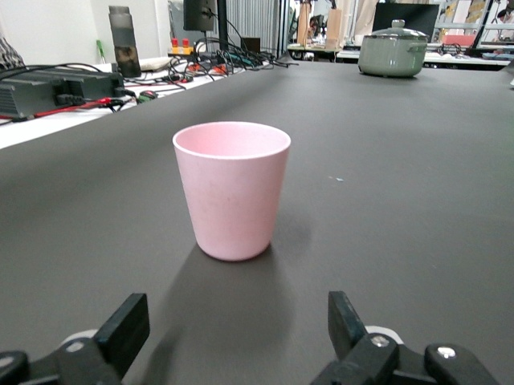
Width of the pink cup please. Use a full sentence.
Width-wise, the pink cup comes in at 2.5 inches.
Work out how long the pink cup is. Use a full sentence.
Tip to tip, the pink cup measures about 4.0 inches.
